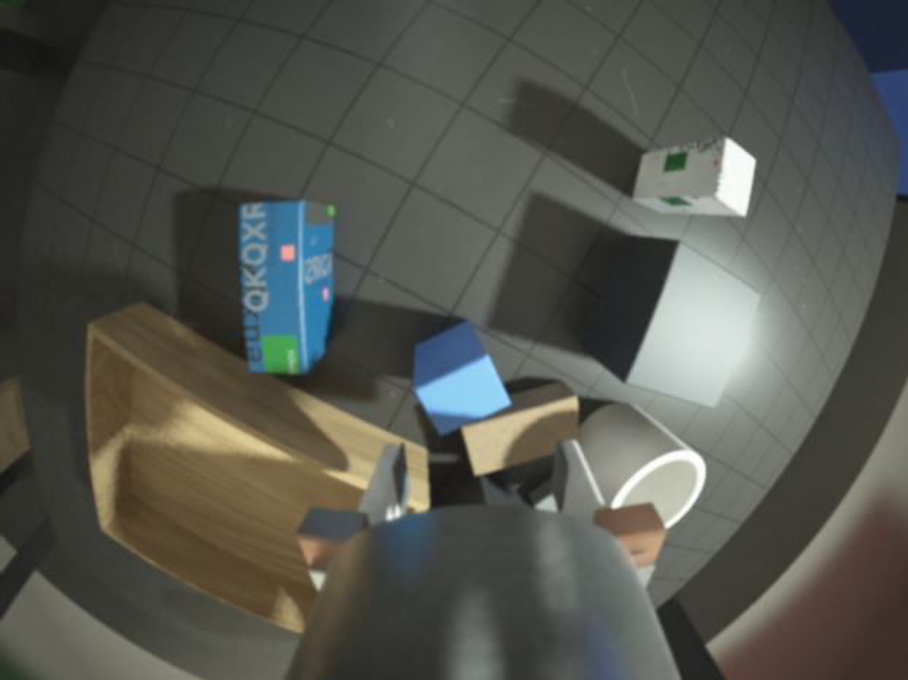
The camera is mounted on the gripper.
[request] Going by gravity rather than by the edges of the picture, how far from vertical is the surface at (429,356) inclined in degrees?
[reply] 0 degrees.
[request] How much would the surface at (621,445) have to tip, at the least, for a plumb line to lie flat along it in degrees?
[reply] 3 degrees.
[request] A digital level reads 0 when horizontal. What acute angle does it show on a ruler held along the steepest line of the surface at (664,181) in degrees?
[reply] 90 degrees.
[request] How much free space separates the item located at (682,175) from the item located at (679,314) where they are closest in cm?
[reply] 2.0 cm.
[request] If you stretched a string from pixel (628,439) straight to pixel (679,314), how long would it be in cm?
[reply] 6.9 cm.
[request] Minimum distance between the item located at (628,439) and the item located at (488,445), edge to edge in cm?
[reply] 0.6 cm.
